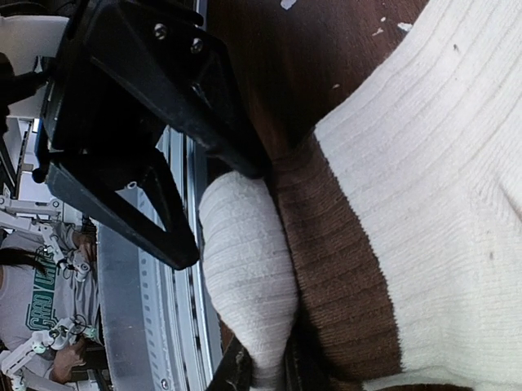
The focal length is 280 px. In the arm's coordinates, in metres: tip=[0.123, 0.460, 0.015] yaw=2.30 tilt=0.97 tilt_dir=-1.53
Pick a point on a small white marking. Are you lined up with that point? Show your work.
Small white marking: pixel (404, 26)
Spot straight below the gripper: (280, 338)
Offset right in the picture ≈ 0.059 m
Offset up in the picture ≈ 0.103 m
Picture right, in the arm's axes = (cos(yaw), sin(yaw)) = (cos(2.30), sin(2.30)) = (-0.666, 0.746)
Picture up, in the arm's axes = (-sin(yaw), cos(yaw)) = (-0.746, -0.666)
Move = offset right * picture right + offset up * picture up = 0.059 * (-0.666, 0.746) + 0.103 * (-0.746, -0.666) = (-0.116, -0.025) m
New position = tip + move = (0.123, 0.460) + (-0.116, -0.025) = (0.007, 0.435) m
Distance to move = sqrt((-0.116)^2 + (-0.025)^2) = 0.119 m
Lined up (within 0.02 m)? 0.119 >= 0.02, so no
